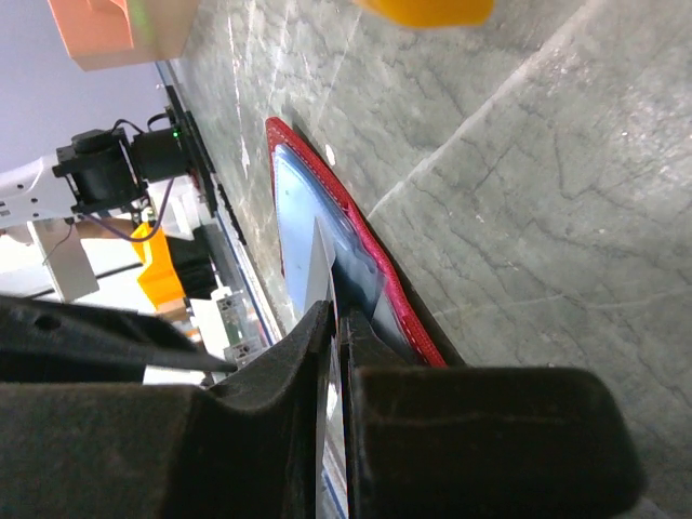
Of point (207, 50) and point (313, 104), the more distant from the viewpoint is point (207, 50).
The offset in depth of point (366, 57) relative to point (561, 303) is 32 millimeters.
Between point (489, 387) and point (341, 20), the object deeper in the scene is point (341, 20).
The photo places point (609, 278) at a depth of 62 millimeters.
